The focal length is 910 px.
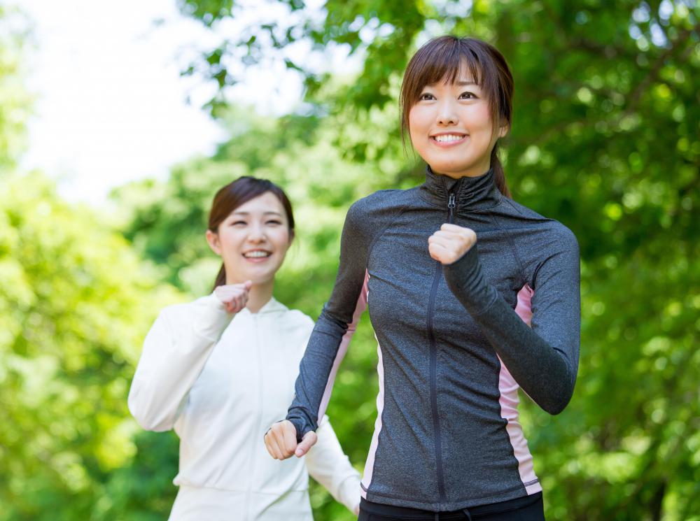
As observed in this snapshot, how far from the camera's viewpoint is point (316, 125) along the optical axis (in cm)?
659

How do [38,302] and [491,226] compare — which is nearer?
[491,226]

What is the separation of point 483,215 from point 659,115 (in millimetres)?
5123

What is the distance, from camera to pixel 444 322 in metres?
1.81

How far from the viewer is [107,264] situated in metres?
12.2

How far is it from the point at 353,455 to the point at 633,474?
304 inches

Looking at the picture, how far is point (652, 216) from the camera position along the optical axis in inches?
260

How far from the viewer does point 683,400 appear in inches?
250

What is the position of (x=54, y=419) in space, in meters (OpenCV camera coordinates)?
(-4.18, 2.25, 12.90)

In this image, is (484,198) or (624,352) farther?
(624,352)

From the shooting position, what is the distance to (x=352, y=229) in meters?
2.08

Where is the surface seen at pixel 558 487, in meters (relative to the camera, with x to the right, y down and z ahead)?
(1.76, 1.91, 7.70)

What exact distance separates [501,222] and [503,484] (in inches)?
21.2

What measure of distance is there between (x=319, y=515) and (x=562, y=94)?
10498 millimetres

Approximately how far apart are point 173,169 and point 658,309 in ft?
56.8

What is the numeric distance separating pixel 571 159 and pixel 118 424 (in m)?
8.51

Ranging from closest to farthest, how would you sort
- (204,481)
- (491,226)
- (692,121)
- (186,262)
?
1. (491,226)
2. (204,481)
3. (692,121)
4. (186,262)

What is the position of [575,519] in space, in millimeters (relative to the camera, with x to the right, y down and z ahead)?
(1847, 2131, 7484)

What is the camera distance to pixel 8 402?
12648 millimetres

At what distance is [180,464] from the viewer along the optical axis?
3.05 meters

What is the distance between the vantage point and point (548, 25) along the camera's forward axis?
7.02m

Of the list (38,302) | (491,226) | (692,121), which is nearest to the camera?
(491,226)
